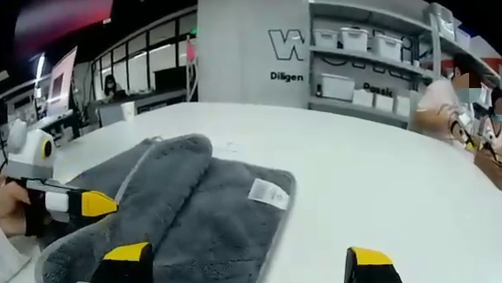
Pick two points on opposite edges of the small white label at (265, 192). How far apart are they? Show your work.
Actual span ≈ 5.1 cm
Edge pixels: (251, 187), (288, 200)
Apparent span = sqrt((288 - 251)^2 + (200 - 187)^2) = 39 px
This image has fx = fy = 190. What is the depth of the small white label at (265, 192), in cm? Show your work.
Distance = focal length * actual span / apparent span = 190 * 5.1 / 39 = 24.8 cm
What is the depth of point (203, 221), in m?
0.20
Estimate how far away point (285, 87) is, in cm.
241.4
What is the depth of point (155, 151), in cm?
30.9
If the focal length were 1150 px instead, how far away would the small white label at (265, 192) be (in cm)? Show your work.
Distance = focal length * actual span / apparent span = 1150 * 5.1 / 39 = 150.4 cm
